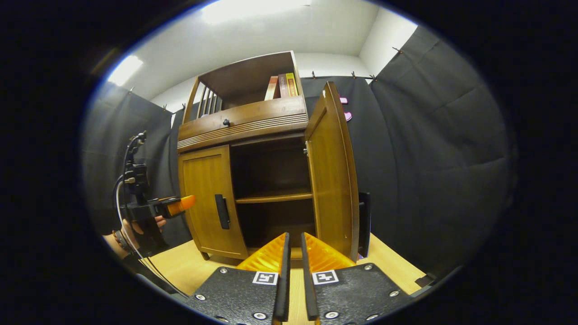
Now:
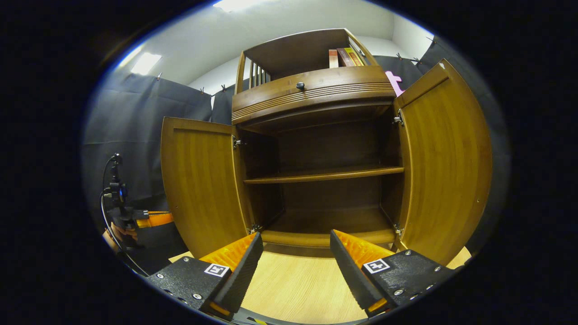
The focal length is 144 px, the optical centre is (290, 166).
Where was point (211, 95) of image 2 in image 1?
[172, 113]
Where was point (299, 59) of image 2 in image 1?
[246, 85]
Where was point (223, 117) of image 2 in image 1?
hidden
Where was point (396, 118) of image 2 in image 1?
[304, 150]
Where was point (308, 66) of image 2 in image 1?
[255, 90]
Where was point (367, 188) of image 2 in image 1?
[302, 207]
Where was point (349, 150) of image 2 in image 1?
[283, 174]
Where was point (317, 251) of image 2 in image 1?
hidden
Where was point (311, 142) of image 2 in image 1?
[249, 166]
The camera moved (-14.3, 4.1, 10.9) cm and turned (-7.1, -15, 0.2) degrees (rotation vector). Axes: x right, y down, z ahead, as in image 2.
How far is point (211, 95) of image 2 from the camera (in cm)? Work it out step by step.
In image 1: (172, 113)
Lens distortion: too large to triangulate
Depth by eye ≈ 117.2 cm
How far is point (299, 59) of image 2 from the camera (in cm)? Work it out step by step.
In image 1: (246, 85)
Lens distortion: too large to triangulate
Depth by eye ≈ 66.3 cm
